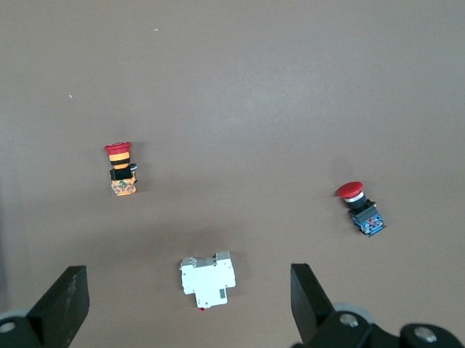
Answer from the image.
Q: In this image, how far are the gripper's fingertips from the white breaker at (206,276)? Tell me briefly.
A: Right now, the white breaker at (206,276) is 36.8 cm from the gripper tips.
